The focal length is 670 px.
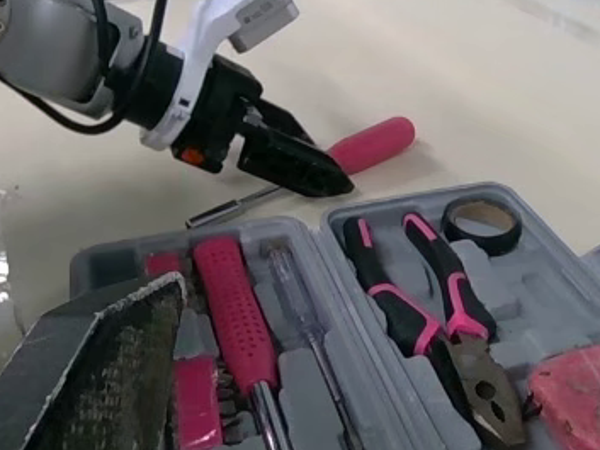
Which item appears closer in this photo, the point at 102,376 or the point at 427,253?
the point at 102,376

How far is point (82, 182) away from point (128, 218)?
5.6cm

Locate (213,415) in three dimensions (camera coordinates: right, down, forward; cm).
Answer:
(-3.4, 7.4, 26.1)

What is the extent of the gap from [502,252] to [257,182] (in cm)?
16.4

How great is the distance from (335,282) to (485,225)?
0.323 feet

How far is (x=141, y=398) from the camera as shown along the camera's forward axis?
0.083 meters

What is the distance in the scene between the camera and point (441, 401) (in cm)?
26.5

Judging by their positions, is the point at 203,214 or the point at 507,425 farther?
the point at 203,214

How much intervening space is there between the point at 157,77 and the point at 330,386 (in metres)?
0.189

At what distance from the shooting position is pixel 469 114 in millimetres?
518

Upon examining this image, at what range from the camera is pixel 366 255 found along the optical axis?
13.27 inches

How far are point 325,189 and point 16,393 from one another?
0.355m

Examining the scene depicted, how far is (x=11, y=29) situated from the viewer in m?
0.333

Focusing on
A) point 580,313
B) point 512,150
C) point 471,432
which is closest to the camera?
point 471,432

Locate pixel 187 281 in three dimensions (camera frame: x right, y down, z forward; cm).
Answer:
(-5.5, 2.7, 33.3)

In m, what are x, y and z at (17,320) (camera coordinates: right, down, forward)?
(-0.139, 0.047, 0.338)

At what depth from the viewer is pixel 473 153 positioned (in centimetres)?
46.8

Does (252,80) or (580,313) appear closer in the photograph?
(580,313)

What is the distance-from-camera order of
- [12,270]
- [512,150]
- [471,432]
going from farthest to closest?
1. [512,150]
2. [12,270]
3. [471,432]

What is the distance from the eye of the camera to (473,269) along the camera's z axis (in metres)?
0.332

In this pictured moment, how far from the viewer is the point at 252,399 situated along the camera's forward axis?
0.271 meters

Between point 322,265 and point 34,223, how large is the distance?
0.592ft

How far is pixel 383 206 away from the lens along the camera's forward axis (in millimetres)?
369
